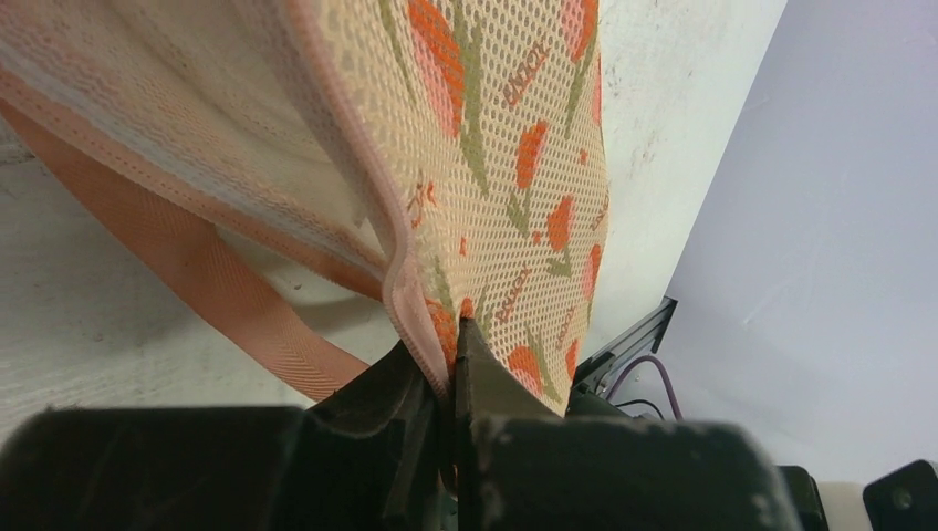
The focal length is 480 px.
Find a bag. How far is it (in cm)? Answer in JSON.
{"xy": [366, 132], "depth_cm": 8.5}
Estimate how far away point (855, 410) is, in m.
0.577
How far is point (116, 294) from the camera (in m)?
0.127
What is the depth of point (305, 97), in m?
0.079
